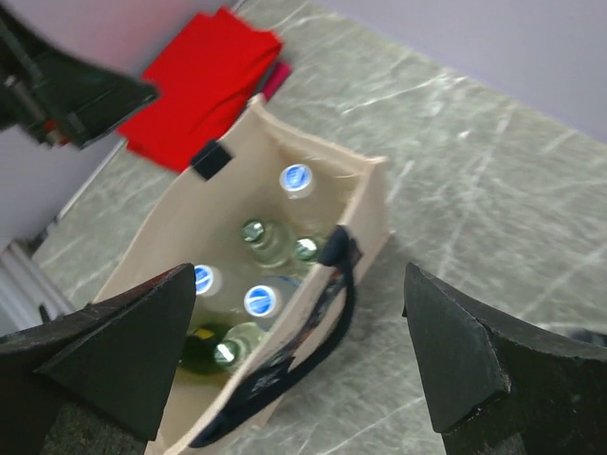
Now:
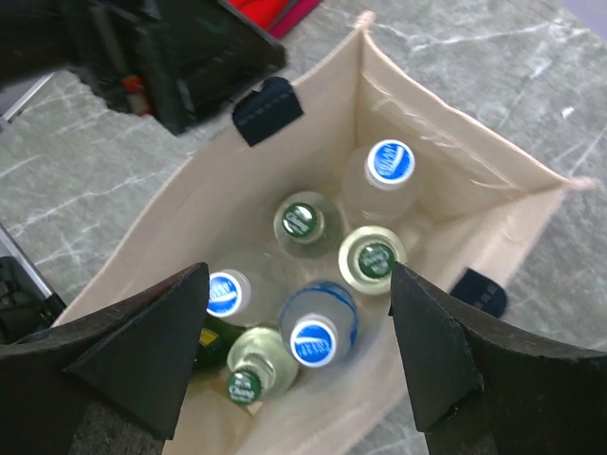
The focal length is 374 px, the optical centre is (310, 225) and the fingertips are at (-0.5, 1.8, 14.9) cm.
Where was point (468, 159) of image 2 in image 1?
[332, 164]
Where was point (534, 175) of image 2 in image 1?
[362, 164]
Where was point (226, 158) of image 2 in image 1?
[192, 190]
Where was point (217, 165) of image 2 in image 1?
[187, 194]
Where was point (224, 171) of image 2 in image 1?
[193, 198]
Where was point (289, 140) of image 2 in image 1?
[233, 176]
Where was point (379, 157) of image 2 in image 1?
[288, 176]
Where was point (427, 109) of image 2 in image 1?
[300, 141]
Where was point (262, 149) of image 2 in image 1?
[216, 182]
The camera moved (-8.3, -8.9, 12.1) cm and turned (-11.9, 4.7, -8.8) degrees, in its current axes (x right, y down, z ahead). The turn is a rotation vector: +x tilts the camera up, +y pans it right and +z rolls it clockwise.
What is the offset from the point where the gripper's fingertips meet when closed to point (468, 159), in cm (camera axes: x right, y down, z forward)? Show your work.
Match in image 1: (332, 164)
Lens distortion: small
Without the rotation = (332, 164) rotated by (11.9, -4.7, 8.8) degrees = (317, 83)
Parallax in x = 317 - 468 = -151 px
Pixels from centre = 317 - 310 = 7 px
Depth = (focal length * move right - pixels from centre * move ahead) / parallax = (374 * (-8.3) - 7 * 12.1) / (-151) = (-3104.2 - 84.7) / (-151) = -3188.9 / (-151) = 21.1 cm
Right of the camera = (x - centre x) * depth / focal length = (468 - 310) * 21.1 / 374 = 8.9 cm
Down from the camera = (y - centre y) * depth / focal length = (159 - 225) * 21.1 / 374 = -3.7 cm
Offset = (right, down, depth) - fingertips = (8.9, -3.7, 21.1) - (-0.5, 1.8, 14.9) = (9.4, -5.5, 6.2) cm
If I closed now, would that point be between the fingertips? no
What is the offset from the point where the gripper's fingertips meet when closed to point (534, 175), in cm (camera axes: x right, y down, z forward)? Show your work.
Match in image 1: (362, 164)
Lens distortion: small
Without the rotation = (362, 164) rotated by (11.9, -4.7, 8.8) degrees = (348, 88)
Parallax in x = 348 - 534 = -186 px
Pixels from centre = 348 - 310 = 38 px
Depth = (focal length * move right - pixels from centre * move ahead) / parallax = (374 * (-8.3) - 38 * 12.1) / (-186) = (-3104.2 - 459.8) / (-186) = -3564 / (-186) = 19.2 cm
Right of the camera ~ 11.7 cm
Down from the camera ~ -2.6 cm
Offset = (right, down, depth) - fingertips = (11.7, -2.6, 19.2) - (-0.5, 1.8, 14.9) = (12.2, -4.4, 4.3) cm
If I closed now, would that point be between the fingertips? no
